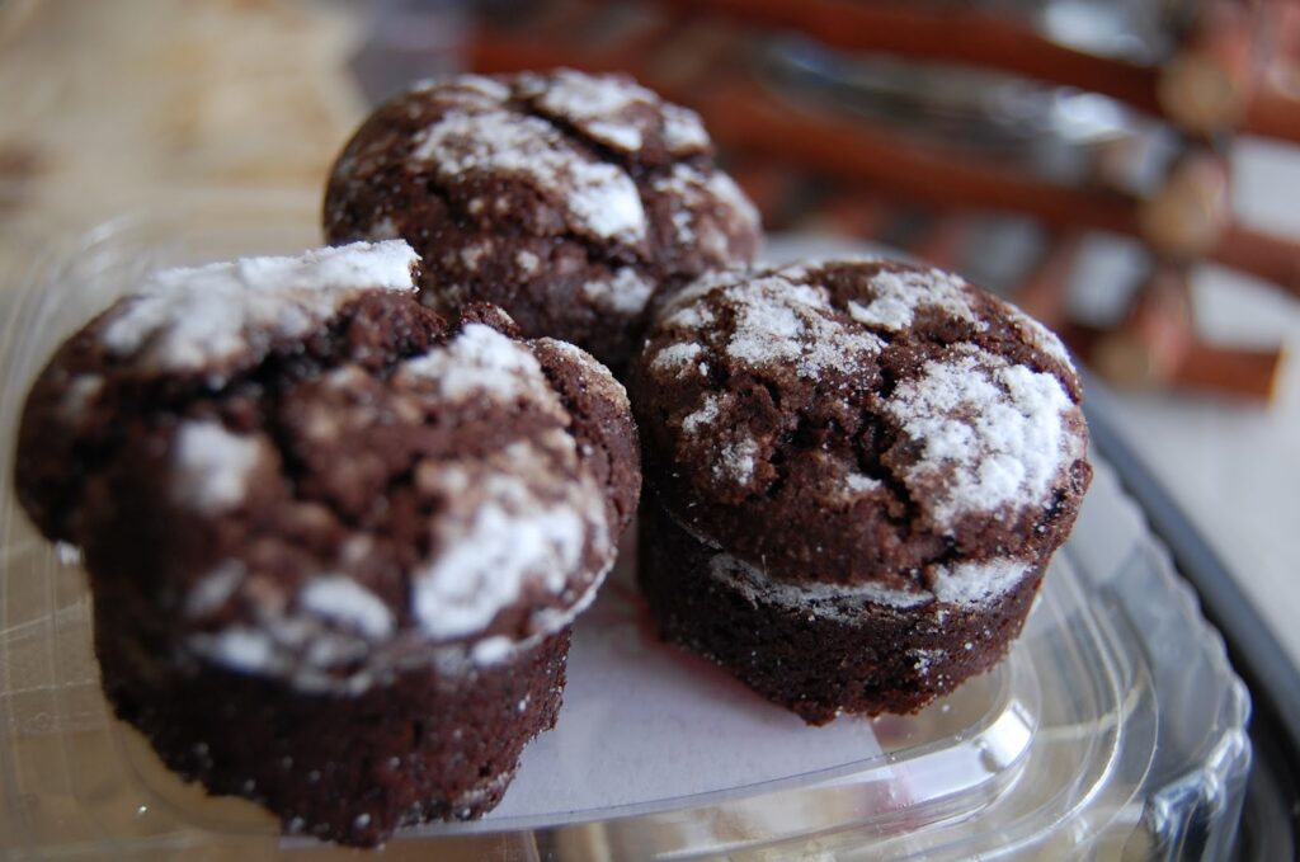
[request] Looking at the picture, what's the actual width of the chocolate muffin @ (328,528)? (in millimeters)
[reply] Somewhere near 65 mm.
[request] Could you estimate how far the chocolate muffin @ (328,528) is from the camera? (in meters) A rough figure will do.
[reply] Approximately 0.16 m.
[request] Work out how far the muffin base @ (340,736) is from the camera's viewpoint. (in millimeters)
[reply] Roughly 176 mm from the viewpoint.
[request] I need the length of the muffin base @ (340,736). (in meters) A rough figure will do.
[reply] 0.05 m end to end.
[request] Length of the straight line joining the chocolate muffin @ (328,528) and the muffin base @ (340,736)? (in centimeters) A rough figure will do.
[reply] 3 cm
